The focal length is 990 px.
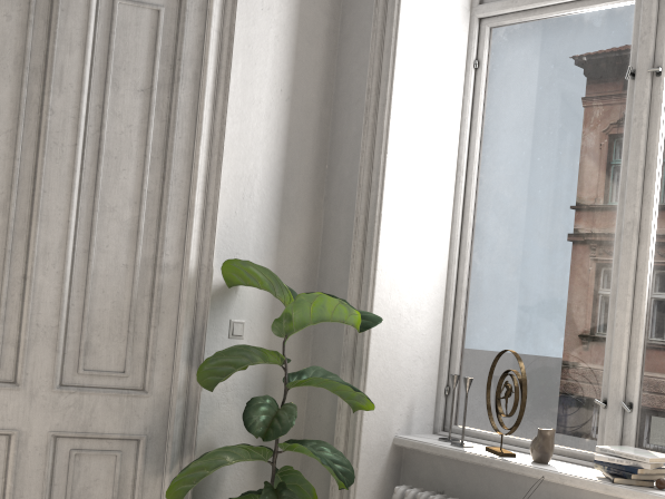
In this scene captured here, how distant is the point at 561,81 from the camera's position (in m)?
4.21

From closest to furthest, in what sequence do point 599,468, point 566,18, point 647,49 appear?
1. point 599,468
2. point 647,49
3. point 566,18

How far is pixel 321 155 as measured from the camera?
4.44 meters

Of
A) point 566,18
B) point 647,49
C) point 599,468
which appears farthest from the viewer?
point 566,18

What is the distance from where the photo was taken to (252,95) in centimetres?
416

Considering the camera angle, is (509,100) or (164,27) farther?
(509,100)

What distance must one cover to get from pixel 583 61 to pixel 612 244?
785 millimetres

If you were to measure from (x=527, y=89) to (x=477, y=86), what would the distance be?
267 mm

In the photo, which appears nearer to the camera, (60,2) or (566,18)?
(60,2)

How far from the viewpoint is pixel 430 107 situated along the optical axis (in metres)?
4.38

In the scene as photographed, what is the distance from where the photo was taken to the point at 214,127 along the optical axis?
4.02 m

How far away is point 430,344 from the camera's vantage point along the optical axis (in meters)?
4.42

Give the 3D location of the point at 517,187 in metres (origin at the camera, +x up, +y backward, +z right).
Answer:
(0.27, -4.32, 0.80)

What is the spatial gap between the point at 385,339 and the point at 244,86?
1.22 meters

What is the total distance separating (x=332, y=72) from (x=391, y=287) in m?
1.02

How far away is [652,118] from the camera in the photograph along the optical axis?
3.86 metres

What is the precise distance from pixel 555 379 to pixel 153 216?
177 cm

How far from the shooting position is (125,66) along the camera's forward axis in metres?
3.91

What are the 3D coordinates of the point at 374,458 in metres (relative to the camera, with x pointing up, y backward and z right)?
(-0.89, -4.20, 0.18)

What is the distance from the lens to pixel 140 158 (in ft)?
12.9

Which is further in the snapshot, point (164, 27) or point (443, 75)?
point (443, 75)

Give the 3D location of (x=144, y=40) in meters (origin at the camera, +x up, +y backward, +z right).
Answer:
(0.83, -3.94, -0.75)

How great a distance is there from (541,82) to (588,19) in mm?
320
